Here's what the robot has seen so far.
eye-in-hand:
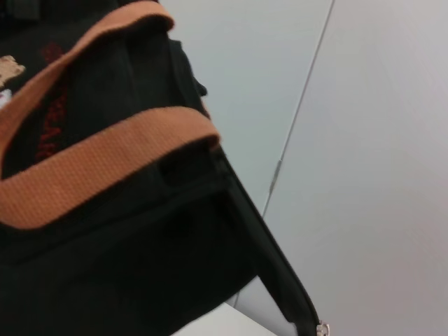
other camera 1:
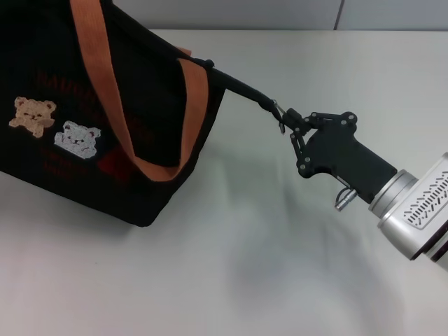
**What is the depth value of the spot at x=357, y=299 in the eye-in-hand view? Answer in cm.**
About 50.9 cm.

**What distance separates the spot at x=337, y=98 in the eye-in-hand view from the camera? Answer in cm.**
About 56.9 cm.

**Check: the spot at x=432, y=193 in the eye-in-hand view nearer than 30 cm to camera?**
No.

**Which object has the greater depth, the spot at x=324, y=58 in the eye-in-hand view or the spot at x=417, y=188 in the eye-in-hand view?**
The spot at x=324, y=58 in the eye-in-hand view.

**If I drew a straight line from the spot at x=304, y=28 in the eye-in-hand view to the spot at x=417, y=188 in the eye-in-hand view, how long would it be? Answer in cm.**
About 28.2 cm.

